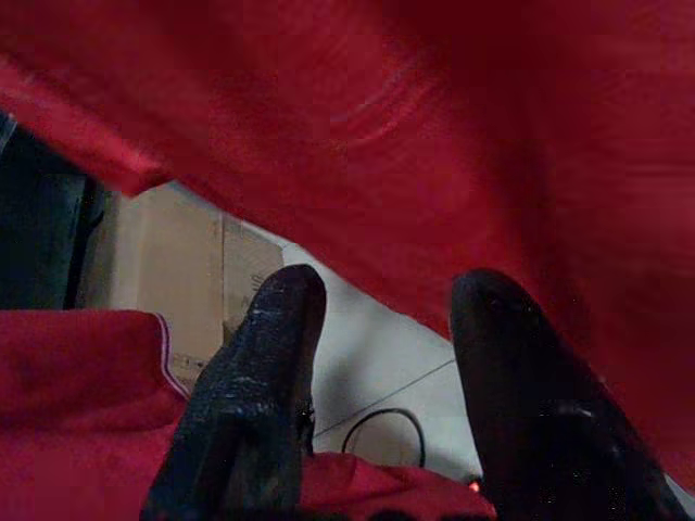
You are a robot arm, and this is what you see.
In this photo, of the point at 489,341 and the point at 130,267, the more distant one is the point at 130,267.
The photo places the point at 512,347 at a depth of 7.1 cm.
The distance between the lens and the point at 84,283 is 94.1 cm.
Of the point at 555,354 and the point at 418,367, the lower depth value goes to the point at 555,354.
The estimated depth of the point at 261,404 from the camera is 6.0 cm.
